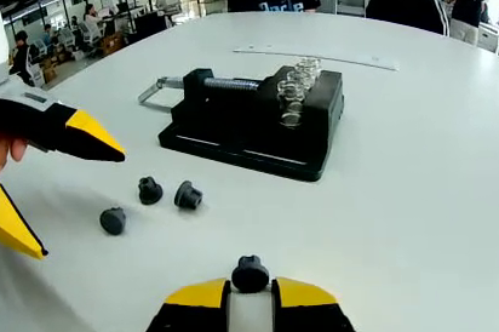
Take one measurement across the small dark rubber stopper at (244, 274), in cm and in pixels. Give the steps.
True size ≈ 1.8 cm
Edge pixels: (231, 274), (268, 274)
Size in pixels = 268 − 231 = 37 px
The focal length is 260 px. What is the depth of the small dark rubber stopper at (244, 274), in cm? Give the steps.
Depth = focal length × true size ÷ size in pixels = 260 × 1.8 ÷ 37 = 12.6 cm
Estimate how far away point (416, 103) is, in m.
0.26
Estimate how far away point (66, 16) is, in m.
3.81
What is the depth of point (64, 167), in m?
0.22
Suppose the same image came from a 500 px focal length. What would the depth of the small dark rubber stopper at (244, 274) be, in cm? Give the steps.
Depth = focal length × true size ÷ size in pixels = 500 × 1.8 ÷ 37 = 24.3 cm
